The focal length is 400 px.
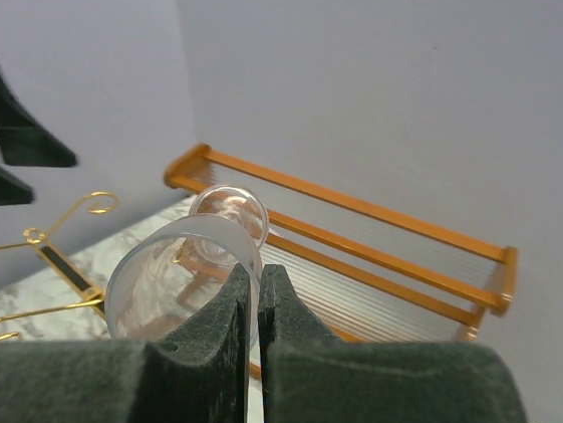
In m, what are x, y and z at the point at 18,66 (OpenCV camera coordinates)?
(-0.449, -0.247, 0.669)

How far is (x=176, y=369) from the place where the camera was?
40 mm

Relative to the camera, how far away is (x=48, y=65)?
0.701 meters

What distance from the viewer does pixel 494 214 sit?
21.16 inches

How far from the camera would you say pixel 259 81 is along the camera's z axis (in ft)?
2.502

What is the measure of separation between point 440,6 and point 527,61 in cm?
12.1

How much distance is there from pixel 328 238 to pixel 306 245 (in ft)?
0.606

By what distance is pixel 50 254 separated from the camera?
1.630 ft

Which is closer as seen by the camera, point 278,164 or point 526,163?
point 526,163

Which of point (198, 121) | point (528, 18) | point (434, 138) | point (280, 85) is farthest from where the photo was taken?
point (198, 121)

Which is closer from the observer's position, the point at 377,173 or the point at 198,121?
the point at 377,173

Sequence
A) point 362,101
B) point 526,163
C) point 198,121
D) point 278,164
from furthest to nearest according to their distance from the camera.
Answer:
point 198,121, point 278,164, point 362,101, point 526,163

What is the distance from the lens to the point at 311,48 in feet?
2.105

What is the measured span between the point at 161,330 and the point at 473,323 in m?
0.513

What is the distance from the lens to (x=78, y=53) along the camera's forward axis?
28.69 inches

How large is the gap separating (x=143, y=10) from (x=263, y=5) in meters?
0.269

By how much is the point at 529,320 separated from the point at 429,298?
0.139 meters

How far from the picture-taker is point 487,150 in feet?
1.669

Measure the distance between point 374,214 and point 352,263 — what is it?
0.136 m

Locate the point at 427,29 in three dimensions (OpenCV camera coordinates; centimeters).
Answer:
(18.2, -22.7, 49.8)

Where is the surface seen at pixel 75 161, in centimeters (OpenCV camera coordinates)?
(-20.9, -5.1, 39.8)

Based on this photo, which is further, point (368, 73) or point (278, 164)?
point (278, 164)

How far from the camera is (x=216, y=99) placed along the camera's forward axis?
0.888 metres
